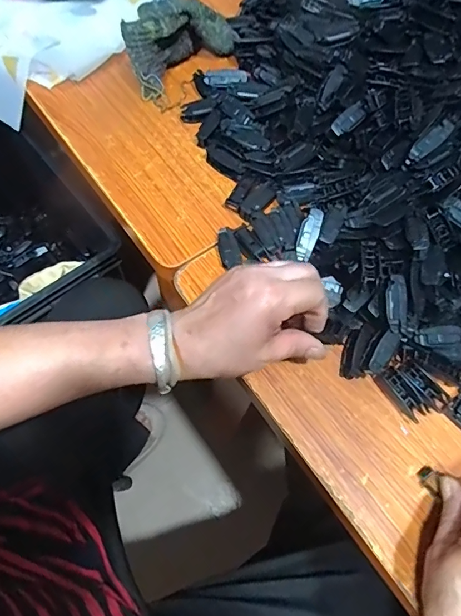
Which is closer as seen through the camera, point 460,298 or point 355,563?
point 460,298

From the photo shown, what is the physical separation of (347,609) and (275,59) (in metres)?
0.580

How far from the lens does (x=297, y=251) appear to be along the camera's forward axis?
0.405 metres

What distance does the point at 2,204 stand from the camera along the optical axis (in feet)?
3.139

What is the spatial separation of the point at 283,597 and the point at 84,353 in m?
0.330

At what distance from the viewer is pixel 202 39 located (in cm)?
50.2

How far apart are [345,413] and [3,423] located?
0.267 meters

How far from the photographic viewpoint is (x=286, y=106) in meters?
0.452

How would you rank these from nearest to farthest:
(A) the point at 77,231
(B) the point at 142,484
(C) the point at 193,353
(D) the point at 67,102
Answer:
(C) the point at 193,353 → (D) the point at 67,102 → (B) the point at 142,484 → (A) the point at 77,231

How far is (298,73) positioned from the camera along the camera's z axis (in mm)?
463

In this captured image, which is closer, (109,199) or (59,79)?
(109,199)

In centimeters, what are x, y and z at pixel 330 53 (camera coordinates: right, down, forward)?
(10.6, -27.2, 46.1)

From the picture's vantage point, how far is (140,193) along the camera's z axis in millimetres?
446

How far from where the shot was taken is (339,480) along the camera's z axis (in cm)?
34.9

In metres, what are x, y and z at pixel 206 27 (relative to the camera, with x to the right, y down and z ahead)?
(-0.028, -0.319, 0.491)

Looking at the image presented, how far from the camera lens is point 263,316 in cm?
30.5

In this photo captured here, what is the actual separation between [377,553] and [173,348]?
0.218 m

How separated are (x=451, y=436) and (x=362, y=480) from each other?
0.284 feet

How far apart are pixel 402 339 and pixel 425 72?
265 millimetres

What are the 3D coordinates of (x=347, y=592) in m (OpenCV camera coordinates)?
(0.117, 0.284, 0.441)

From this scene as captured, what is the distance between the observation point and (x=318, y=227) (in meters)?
0.398

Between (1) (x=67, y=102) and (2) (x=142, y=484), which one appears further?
(2) (x=142, y=484)

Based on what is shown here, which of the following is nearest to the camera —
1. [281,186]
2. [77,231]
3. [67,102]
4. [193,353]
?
[193,353]
